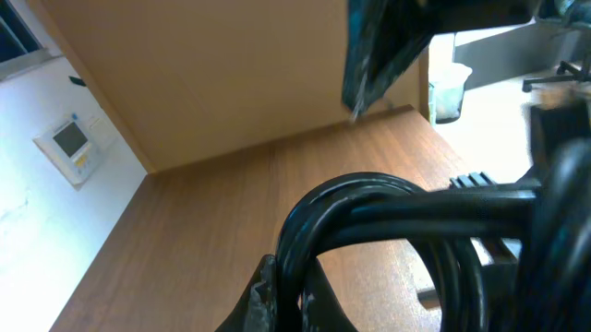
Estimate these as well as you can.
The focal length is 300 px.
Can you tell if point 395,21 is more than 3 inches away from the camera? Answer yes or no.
yes
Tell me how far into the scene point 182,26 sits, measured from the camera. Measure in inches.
27.7
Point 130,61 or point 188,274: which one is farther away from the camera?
point 130,61
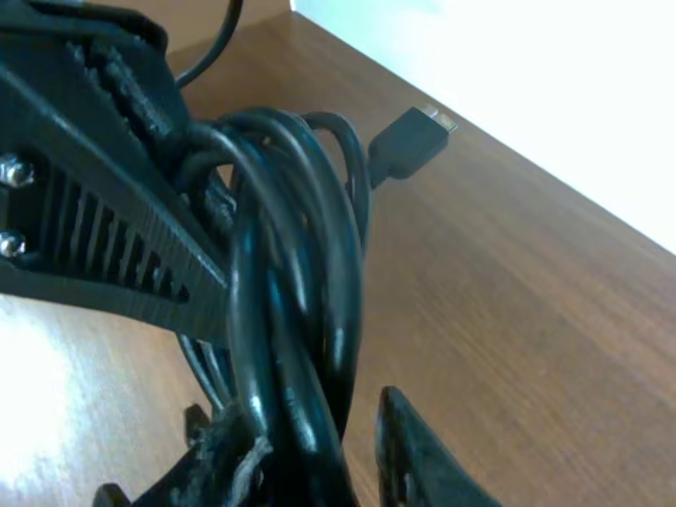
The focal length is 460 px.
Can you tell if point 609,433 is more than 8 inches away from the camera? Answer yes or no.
yes
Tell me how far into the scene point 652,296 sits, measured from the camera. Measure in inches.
17.4
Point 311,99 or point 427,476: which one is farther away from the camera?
point 311,99
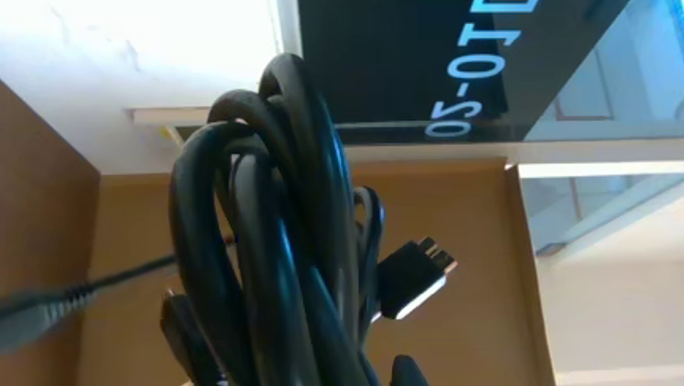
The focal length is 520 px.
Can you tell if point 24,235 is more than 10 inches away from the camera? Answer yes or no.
yes
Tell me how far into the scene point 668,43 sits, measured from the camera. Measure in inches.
31.0
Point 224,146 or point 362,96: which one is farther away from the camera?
point 362,96
